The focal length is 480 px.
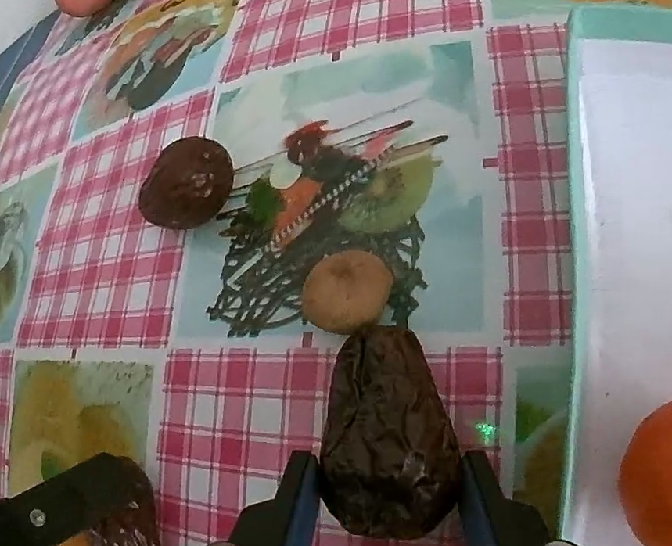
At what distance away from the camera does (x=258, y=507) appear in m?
0.090

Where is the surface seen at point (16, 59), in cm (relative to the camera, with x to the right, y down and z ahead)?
(-37.3, -26.1, 43.0)

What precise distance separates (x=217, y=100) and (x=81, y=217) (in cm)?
9.6

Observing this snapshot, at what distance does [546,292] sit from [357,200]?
0.233 feet

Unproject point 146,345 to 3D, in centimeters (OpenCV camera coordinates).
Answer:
(-7.7, 2.7, 18.3)

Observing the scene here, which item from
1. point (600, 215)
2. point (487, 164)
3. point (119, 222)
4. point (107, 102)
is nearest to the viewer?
point (600, 215)

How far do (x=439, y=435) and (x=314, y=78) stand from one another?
6.01 inches

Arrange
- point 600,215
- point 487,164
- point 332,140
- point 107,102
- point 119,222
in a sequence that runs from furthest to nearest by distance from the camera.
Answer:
point 107,102 > point 119,222 > point 332,140 > point 487,164 > point 600,215

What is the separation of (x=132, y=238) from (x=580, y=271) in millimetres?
186

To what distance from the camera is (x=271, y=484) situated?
0.467 feet

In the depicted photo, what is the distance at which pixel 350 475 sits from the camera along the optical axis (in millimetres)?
103

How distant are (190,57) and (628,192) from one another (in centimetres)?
22.4

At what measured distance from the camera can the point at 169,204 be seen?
0.570ft

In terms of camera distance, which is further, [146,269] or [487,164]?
[146,269]

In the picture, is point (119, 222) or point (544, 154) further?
point (119, 222)

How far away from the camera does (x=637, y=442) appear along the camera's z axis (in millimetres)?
85

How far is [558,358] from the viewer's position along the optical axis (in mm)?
122

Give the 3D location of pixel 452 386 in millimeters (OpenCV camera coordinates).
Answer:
(33, 32, 131)

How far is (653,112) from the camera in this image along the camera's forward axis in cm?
12.9

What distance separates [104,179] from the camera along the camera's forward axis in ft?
0.773

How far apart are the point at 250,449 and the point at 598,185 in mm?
139

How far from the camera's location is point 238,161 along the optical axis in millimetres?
195

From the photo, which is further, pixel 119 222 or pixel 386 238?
pixel 119 222
